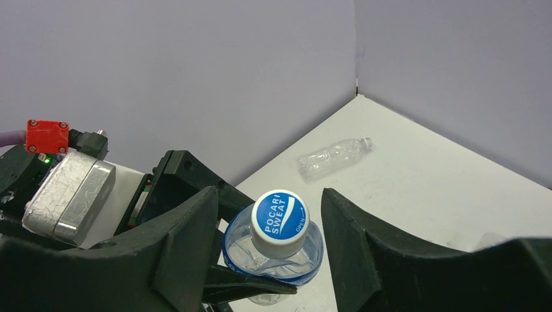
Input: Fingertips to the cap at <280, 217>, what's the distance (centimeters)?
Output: 1.6
